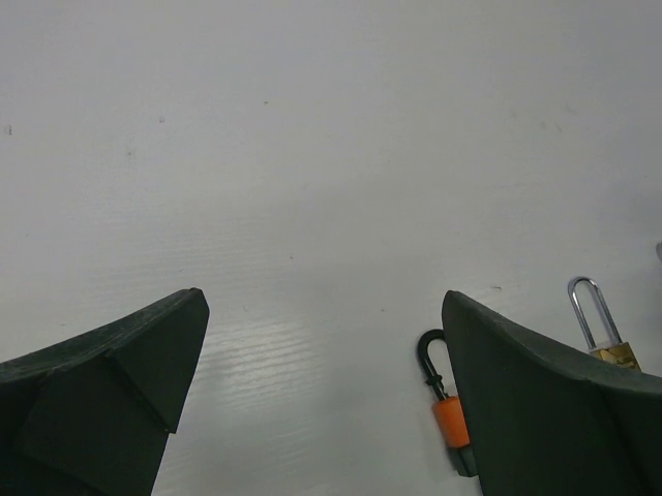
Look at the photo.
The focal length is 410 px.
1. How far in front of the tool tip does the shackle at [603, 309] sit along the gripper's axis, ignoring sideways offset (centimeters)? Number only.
8.1
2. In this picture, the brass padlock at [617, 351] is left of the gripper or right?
right
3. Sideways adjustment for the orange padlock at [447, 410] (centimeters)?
right 7.2
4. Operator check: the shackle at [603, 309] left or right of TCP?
right
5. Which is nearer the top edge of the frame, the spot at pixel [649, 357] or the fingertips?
the fingertips
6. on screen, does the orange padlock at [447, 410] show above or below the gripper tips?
below
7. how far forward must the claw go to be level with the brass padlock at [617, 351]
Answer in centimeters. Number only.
4.6
